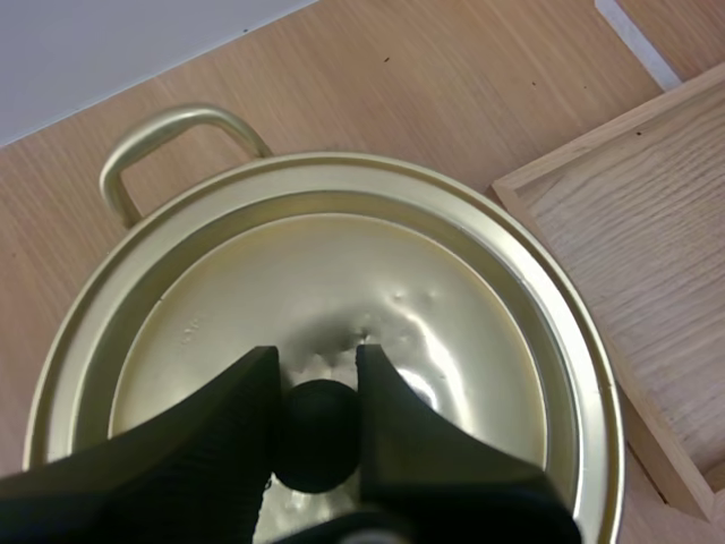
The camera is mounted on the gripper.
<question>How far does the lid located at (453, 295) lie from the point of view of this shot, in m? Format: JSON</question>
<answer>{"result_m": 0.141}</answer>
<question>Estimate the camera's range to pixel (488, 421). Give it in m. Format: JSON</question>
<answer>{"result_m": 0.131}</answer>
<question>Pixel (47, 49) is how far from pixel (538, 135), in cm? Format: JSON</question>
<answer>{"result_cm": 27.1}</answer>
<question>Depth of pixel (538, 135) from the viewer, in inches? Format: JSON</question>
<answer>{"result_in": 9.2}</answer>
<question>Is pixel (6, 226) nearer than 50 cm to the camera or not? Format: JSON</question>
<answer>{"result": true}</answer>
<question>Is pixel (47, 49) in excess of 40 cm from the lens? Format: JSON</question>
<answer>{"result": false}</answer>
